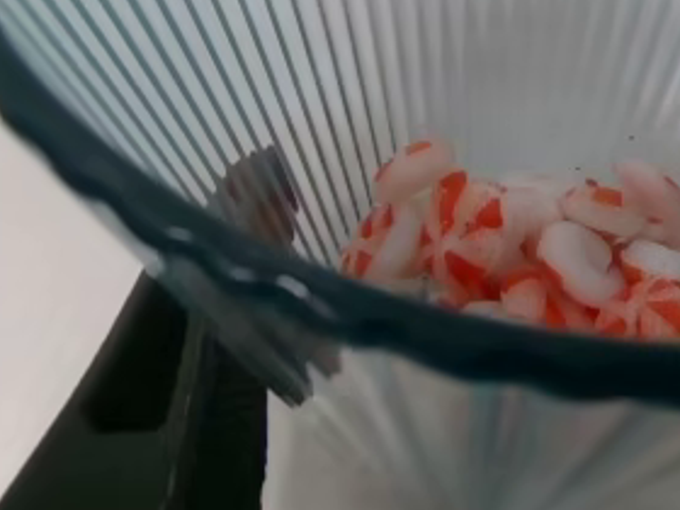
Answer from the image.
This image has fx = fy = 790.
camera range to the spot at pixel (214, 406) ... 85 mm
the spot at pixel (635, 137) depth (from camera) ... 148 mm
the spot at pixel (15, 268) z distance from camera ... 180 mm
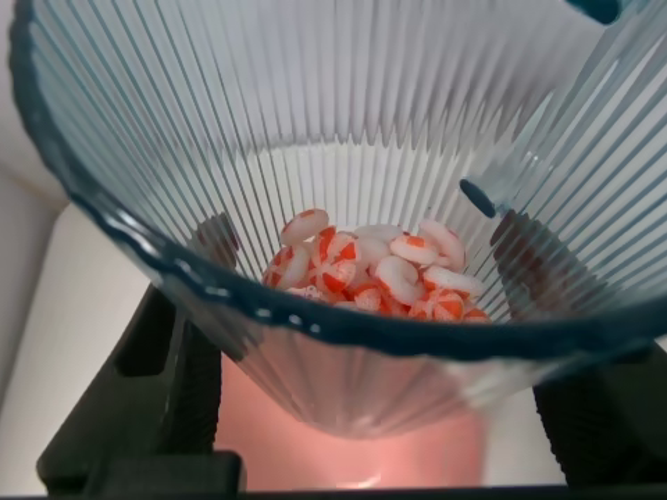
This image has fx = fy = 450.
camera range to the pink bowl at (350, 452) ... 261 mm
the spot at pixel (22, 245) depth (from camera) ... 425 mm
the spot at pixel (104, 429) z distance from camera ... 68 mm
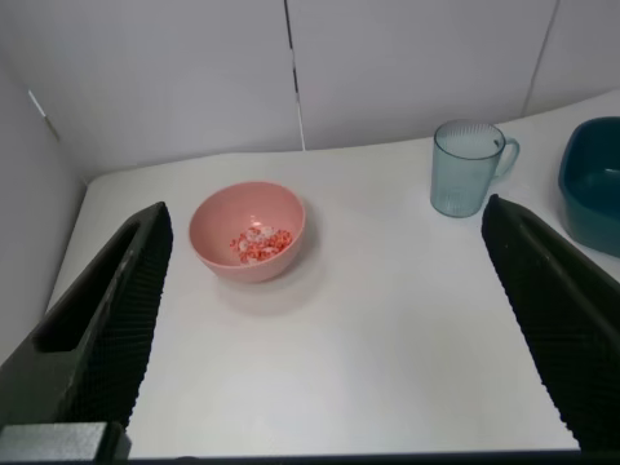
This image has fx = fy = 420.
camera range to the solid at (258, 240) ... 570 mm
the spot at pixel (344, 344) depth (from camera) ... 473 mm
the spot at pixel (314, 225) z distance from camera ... 602 mm
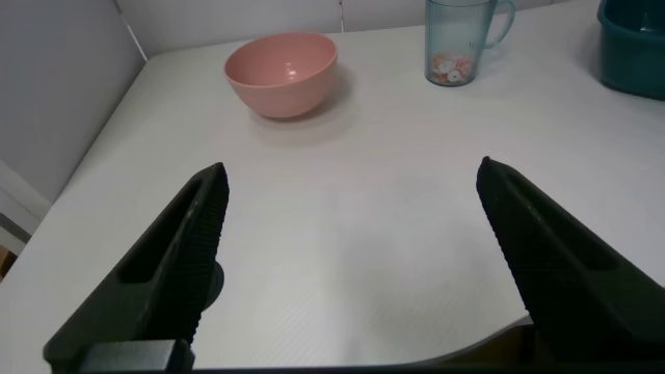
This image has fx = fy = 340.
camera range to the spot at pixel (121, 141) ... 475 mm
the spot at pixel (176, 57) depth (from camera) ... 650 mm
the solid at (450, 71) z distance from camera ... 442 mm
